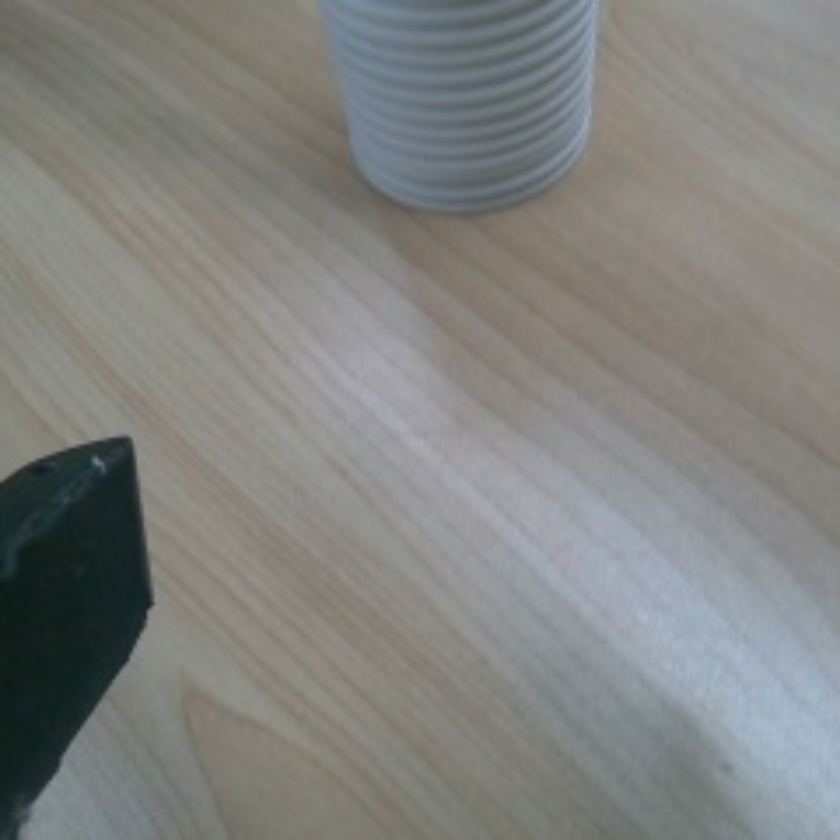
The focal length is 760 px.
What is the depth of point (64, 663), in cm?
7.2
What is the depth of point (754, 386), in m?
0.180
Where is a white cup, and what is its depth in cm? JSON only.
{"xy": [463, 71], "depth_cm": 17.8}
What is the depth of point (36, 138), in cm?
25.8
